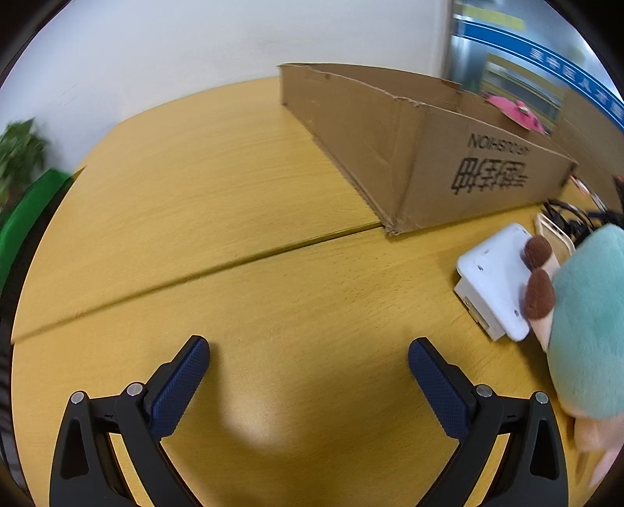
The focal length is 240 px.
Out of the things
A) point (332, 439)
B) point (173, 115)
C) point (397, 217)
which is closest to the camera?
point (332, 439)

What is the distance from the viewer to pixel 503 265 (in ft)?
0.373

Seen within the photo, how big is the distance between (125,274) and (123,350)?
60 millimetres

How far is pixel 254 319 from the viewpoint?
0.405 feet

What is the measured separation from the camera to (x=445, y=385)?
0.229ft

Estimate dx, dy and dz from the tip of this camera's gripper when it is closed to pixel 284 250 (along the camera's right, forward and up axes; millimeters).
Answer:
(-15, 22, 46)

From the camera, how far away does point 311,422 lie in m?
0.092

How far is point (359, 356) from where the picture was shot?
4.39 inches

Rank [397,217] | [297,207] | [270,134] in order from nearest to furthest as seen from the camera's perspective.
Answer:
[397,217] → [297,207] → [270,134]

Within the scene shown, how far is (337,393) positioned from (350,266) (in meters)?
0.075

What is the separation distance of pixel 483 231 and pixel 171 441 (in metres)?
0.264

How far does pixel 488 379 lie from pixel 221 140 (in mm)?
351

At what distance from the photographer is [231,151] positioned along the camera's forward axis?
0.237 metres

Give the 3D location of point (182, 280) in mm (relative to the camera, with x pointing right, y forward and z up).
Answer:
(-81, 138, -7)

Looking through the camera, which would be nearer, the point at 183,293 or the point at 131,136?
the point at 183,293

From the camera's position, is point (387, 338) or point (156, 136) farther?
point (156, 136)

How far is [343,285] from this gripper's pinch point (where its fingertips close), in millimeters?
33

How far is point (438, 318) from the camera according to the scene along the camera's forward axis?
122mm

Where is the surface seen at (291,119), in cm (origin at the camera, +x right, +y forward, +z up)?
(-2.5, 30.2, 22.0)

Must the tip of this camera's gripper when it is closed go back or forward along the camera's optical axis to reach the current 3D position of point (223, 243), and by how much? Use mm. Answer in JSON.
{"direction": "forward", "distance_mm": 24}

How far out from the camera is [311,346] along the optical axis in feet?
0.377

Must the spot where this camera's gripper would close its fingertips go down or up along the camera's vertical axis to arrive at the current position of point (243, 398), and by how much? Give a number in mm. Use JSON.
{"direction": "down", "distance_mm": 26}

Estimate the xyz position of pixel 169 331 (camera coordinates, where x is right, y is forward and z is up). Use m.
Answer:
(-0.079, 0.117, -0.036)

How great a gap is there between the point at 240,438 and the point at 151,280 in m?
0.114

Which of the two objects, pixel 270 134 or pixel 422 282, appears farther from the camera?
pixel 270 134

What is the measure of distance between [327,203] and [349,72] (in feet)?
1.085

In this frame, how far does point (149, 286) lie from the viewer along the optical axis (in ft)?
0.439
